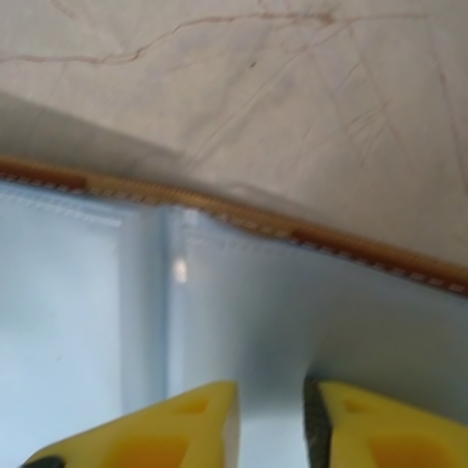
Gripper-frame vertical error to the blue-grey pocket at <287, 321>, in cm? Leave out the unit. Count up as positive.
1.7
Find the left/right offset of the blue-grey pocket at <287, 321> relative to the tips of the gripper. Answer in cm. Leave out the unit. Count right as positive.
0.2
